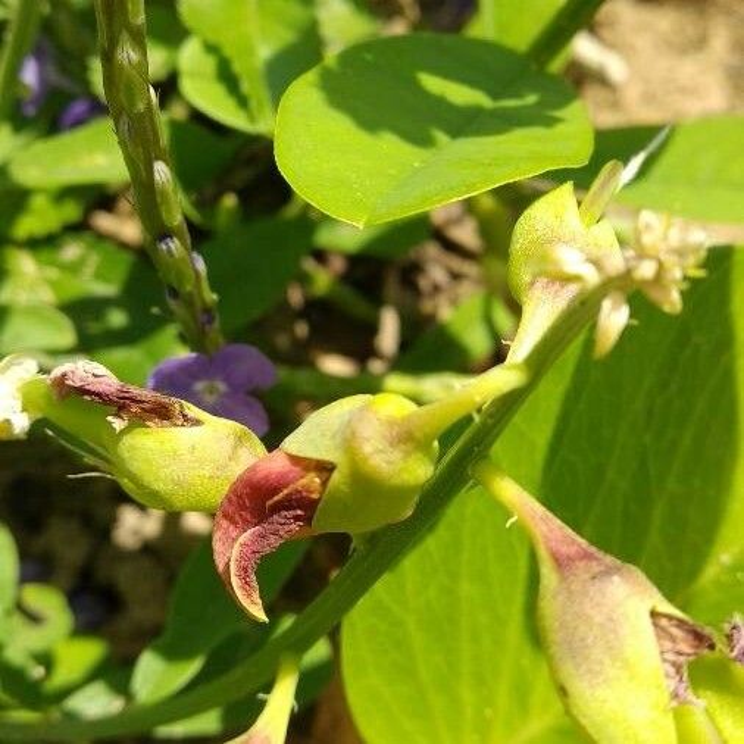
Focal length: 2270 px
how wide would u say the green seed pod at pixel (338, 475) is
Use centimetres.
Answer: 0.9 cm.
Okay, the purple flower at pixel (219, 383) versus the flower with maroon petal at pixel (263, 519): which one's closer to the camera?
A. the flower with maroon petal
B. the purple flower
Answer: A
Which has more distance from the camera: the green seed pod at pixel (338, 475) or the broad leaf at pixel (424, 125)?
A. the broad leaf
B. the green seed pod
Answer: A
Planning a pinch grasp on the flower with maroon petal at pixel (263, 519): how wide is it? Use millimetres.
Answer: 6 mm.
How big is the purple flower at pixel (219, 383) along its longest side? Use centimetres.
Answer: 1.3 cm.
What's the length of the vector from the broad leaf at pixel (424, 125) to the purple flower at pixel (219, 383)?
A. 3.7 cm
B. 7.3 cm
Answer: A
